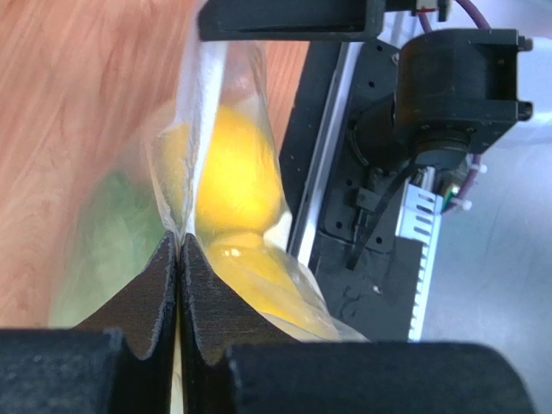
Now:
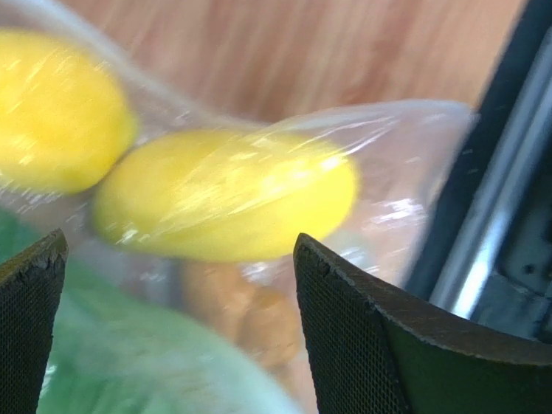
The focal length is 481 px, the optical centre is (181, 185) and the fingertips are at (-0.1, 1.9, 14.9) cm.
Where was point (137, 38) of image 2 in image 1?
[55, 111]
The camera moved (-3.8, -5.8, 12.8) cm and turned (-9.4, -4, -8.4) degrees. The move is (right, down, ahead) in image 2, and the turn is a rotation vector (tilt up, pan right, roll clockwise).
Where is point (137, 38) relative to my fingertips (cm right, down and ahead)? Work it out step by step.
Same point in image 1: (55, 111)
Lens distortion: small
Without the rotation = (55, 111) rotated by (9.4, 4, 8.4) degrees = (104, 13)
Parallax in x = 104 - 137 = -33 px
Pixels from centre = 104 - 181 = -77 px
Depth = (focal length · move right - pixels from centre · move ahead) / parallax = (481 · (-3.8) - (-77) · 12.8) / (-33) = (-1827.8 - (-985.6)) / (-33) = -842.2 / (-33) = 25.5 cm
Right of the camera = (x - centre x) · depth / focal length = (137 - 181) · 25.5 / 481 = -2.3 cm
Down from the camera = (y - centre y) · depth / focal length = (38 - 185) · 25.5 / 481 = -7.8 cm
Offset = (right, down, depth) - fingertips = (-2.3, -7.8, 25.5) - (-0.1, 1.9, 14.9) = (-2.2, -9.7, 10.6) cm
Is that point where the fingertips would close? no
